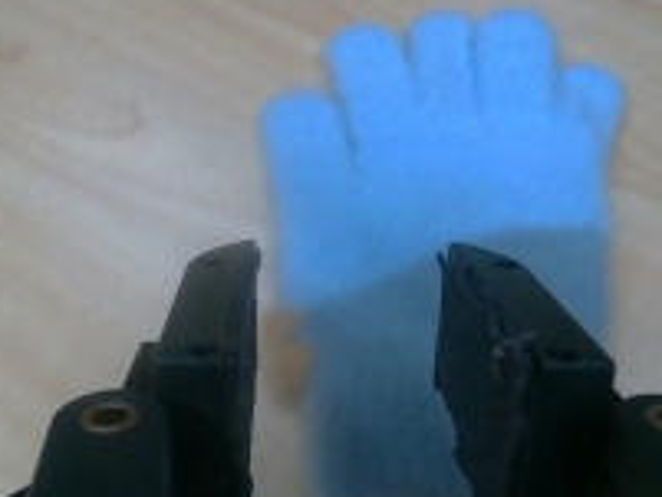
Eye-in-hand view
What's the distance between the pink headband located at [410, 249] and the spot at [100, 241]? not in view
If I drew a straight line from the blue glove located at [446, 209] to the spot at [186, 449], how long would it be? about 9.8 centimetres
